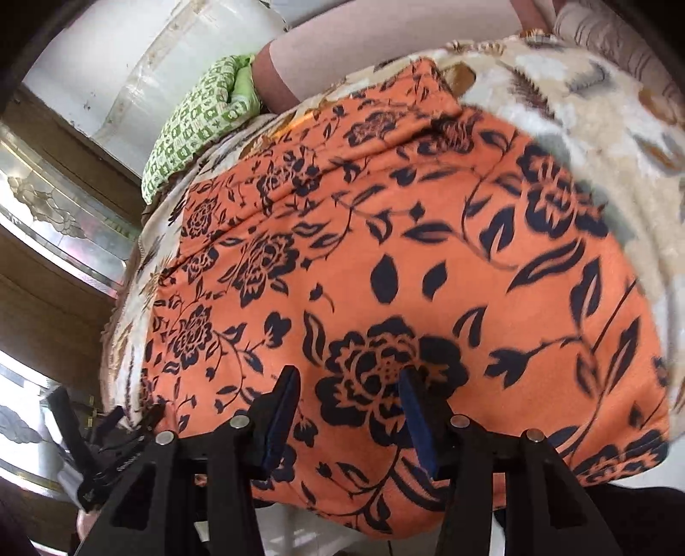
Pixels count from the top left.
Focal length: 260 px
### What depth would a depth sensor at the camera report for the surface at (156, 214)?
Approximately 22 inches

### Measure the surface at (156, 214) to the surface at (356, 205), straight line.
Approximately 27 inches

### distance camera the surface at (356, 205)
Approximately 8 inches

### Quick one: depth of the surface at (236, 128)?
Approximately 21 inches

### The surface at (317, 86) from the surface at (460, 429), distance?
Approximately 28 inches

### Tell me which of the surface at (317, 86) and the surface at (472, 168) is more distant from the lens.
The surface at (317, 86)

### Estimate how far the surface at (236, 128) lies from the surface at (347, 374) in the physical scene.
Approximately 27 inches

